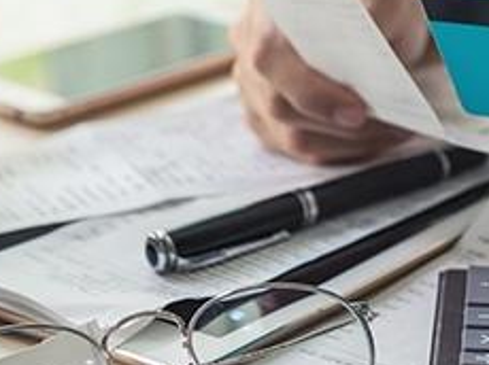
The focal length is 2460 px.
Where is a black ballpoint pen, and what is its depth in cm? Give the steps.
Pixel: (300, 211)
Edge pixels: (147, 257), (483, 155)
Apparent size = √((483 − 147)² + (257 − 155)²) = 351 px
Actual size ≈ 12.5 cm
Depth = focal length × actual size ÷ apparent size = 2460 × 12.5 ÷ 351 = 87.6 cm
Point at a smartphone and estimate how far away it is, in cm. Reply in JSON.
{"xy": [98, 71], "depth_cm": 107.2}
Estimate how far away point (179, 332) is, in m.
0.806
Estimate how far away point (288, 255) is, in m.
0.864
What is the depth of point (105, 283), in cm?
84.6
